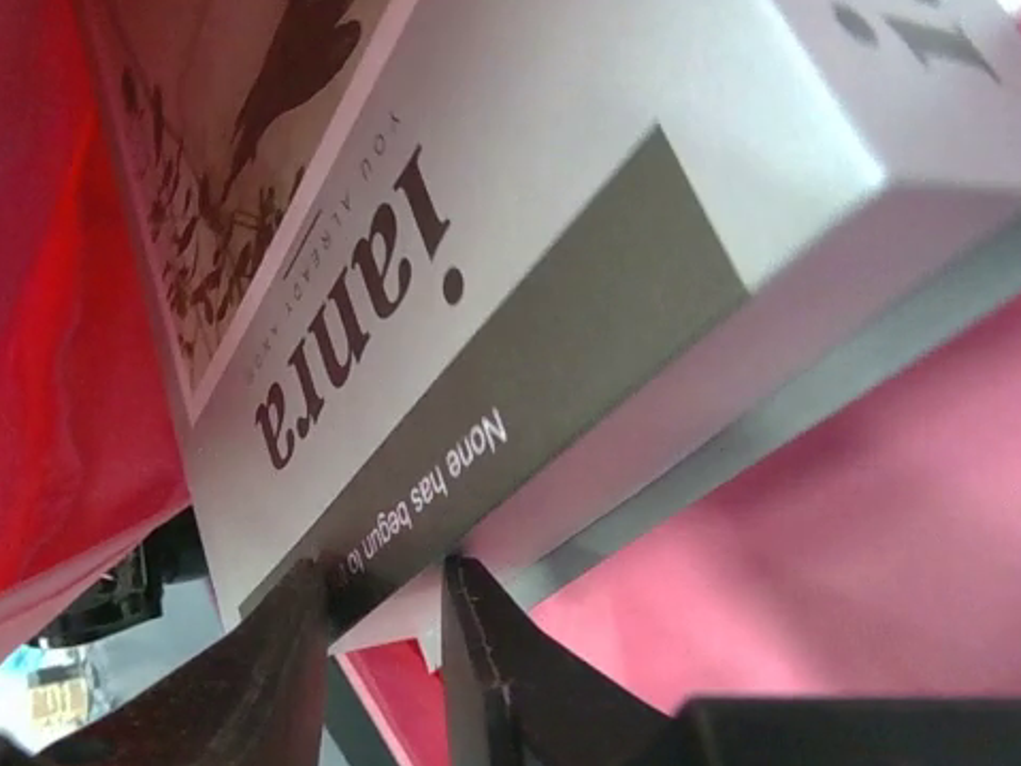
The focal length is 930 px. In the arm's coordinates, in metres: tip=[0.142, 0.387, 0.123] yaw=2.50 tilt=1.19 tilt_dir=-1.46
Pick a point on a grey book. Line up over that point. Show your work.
Grey book: pixel (519, 257)
Spot straight below the gripper: (386, 576)
Offset right in the image ≈ 0.039 m
Offset up in the image ≈ 0.047 m
Image right, in the arm's axes = (cos(yaw), sin(yaw)) = (cos(2.50), sin(2.50)) = (-0.801, 0.598)
Image up, in the arm's axes = (-sin(yaw), cos(yaw)) = (-0.598, -0.801)
Move = offset right × image right + offset up × image up = 0.039 × (-0.801, 0.598) + 0.047 × (-0.598, -0.801) = (-0.059, -0.014) m
New position = tip + move = (0.142, 0.387) + (-0.059, -0.014) = (0.083, 0.373) m
Length of the move = √((-0.059)² + (-0.014)²) = 0.061 m
Lined up to begin with (within 0.02 m)? 0.061 ≥ 0.02, so no
